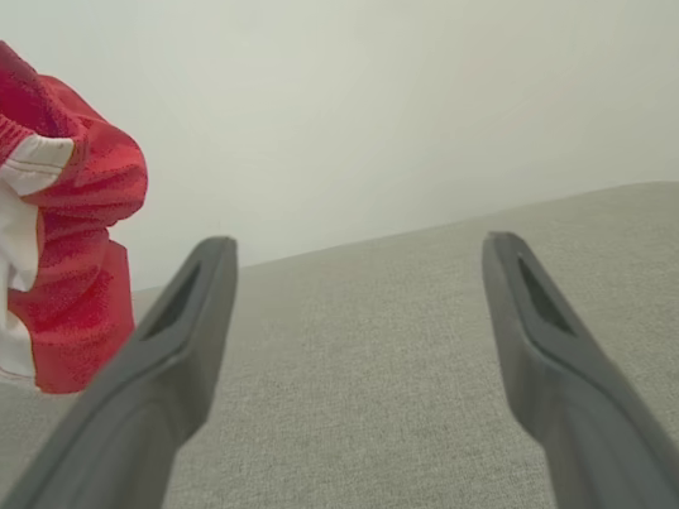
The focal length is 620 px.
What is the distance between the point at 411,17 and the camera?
2.044 feet

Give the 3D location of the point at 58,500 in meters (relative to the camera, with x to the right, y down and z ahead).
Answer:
(-0.029, 0.025, 0.066)

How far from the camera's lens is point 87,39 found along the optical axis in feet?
2.10

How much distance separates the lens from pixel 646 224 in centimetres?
46.4

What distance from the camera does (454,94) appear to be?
2.134 feet

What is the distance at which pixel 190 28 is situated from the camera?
633 millimetres

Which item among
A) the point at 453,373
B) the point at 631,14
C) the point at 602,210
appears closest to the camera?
the point at 453,373

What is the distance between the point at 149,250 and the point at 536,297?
681mm

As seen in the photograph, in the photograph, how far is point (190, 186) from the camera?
2.289 feet

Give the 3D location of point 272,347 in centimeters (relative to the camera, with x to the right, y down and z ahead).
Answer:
(-4.3, 6.1, 40.7)

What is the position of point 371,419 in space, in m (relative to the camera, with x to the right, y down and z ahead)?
(0.017, 0.087, 0.325)

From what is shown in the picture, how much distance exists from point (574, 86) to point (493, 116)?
0.09 metres

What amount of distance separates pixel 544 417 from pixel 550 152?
0.64 m

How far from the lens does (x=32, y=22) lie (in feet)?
2.08

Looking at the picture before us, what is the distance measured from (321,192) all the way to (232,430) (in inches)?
15.52

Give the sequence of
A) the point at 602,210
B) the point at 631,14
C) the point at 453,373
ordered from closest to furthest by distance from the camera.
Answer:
the point at 453,373
the point at 602,210
the point at 631,14

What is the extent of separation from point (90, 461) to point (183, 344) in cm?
2.0

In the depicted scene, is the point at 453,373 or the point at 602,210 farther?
the point at 602,210

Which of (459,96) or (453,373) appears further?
(459,96)

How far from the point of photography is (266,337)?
0.42 m

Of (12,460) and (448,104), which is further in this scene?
(448,104)

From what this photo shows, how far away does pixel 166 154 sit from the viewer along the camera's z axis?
68.3 cm

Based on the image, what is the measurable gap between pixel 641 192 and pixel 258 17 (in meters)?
0.41
